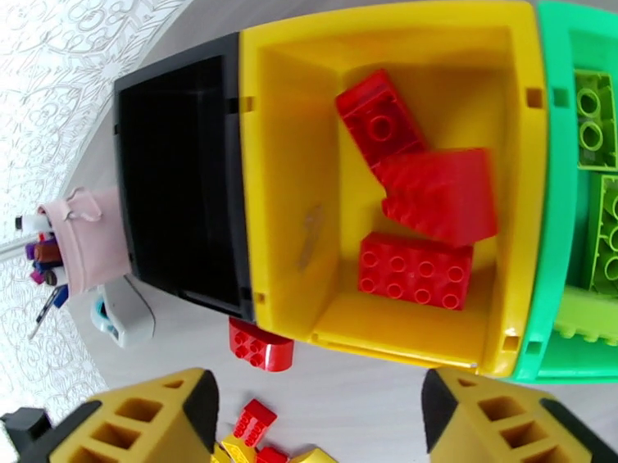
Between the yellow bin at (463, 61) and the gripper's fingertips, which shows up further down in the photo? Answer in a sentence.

The gripper's fingertips are further down in the photo.

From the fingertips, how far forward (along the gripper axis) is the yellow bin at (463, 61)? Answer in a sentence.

Looking down the gripper's axis, the fingertips are behind the yellow bin at (463, 61) by 11.5 cm.

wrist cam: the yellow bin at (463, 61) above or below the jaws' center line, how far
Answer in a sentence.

To bring the jaws onto the yellow bin at (463, 61) vertically in the wrist view, the gripper should travel 8.6 cm up.

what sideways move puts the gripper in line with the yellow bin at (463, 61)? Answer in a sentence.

Centering the tool tip on the yellow bin at (463, 61) calls for a sideways translation of 6.8 cm right.

